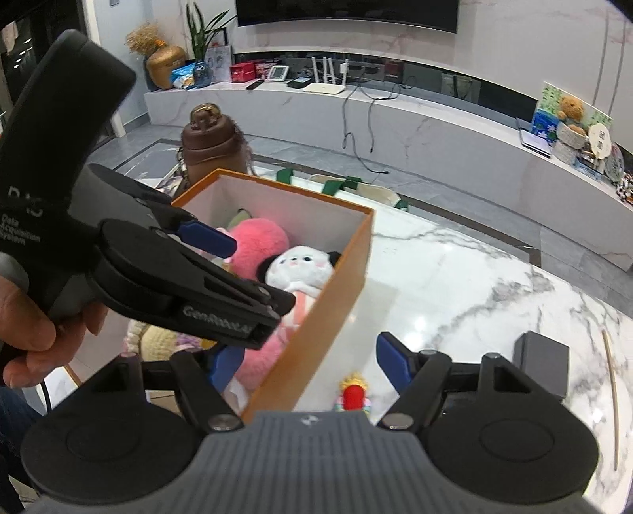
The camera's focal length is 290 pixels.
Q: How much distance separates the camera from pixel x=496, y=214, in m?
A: I'd say 1.102 meters.
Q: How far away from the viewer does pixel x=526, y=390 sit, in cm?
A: I'd estimate 6.2 centimeters.
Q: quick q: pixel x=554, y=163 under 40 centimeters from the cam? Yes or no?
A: no
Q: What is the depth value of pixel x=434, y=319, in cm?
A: Approximately 33.6 centimeters.
